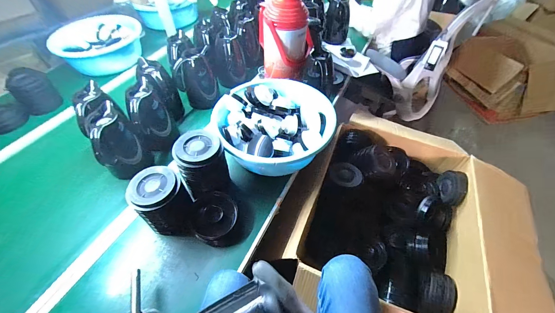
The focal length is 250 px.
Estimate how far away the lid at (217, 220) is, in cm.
67.3
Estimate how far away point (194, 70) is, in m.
0.943
